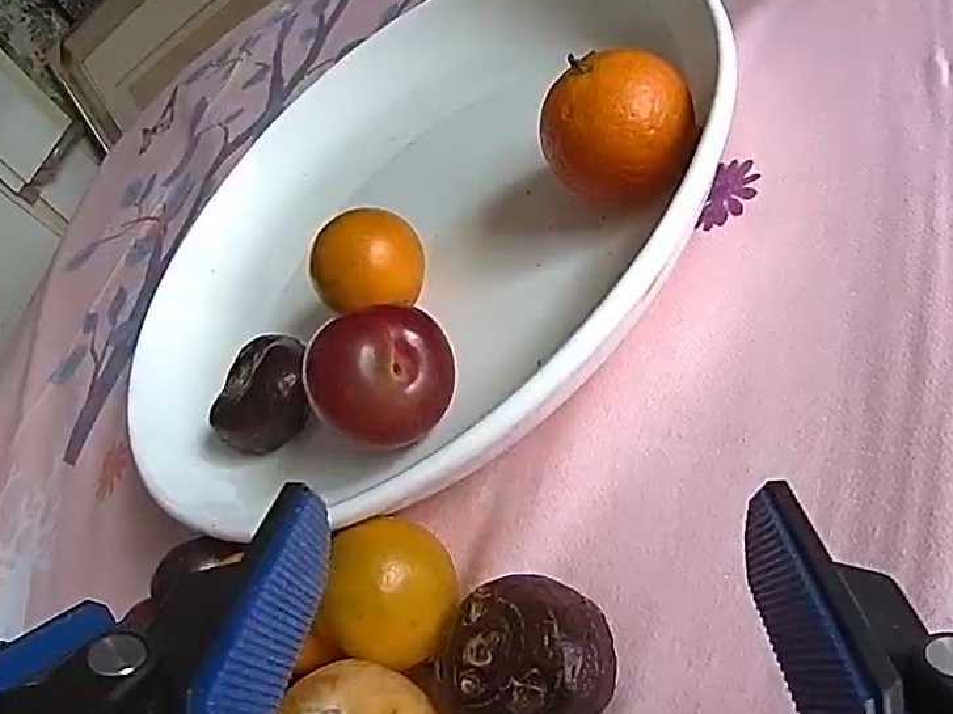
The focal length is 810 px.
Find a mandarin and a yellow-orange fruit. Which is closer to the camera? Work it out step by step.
Mandarin: pixel (618, 123), depth ~ 21.1 cm
Yellow-orange fruit: pixel (369, 258), depth ~ 24.6 cm
Comparison: 21.1 < 24.6
Closer to the camera: mandarin
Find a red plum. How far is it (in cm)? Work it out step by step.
Pixel: (382, 376)
Edge pixels: (304, 378), (454, 378)
Span in pixels = 454 - 304 = 150 px
Physical span ~ 4.0 cm
Distance from the camera = focal length * physical span / span in pixels = 810 * 4.0 / 150 = 21.6 cm
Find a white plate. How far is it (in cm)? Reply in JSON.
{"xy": [431, 134], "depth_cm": 33.2}
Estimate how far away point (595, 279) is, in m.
0.226
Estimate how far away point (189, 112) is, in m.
0.594
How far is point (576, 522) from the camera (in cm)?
19.1
